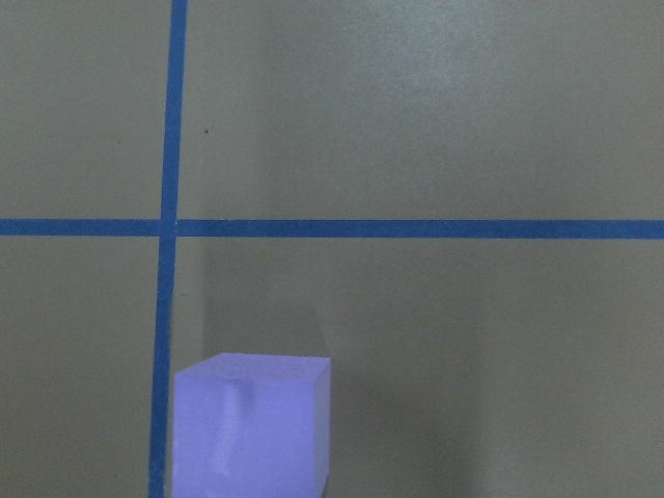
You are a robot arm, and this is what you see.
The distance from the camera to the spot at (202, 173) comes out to 27.9 cm.
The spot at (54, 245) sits 28.6 cm from the camera.
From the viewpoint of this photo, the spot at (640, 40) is 25.8 cm away.
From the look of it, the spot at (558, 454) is 24.6 cm from the camera.
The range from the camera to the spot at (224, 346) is 27.0 cm.
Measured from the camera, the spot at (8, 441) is 27.9 cm away.
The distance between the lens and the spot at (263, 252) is 27.2 cm.
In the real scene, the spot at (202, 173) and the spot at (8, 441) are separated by 19.4 cm, point to point.
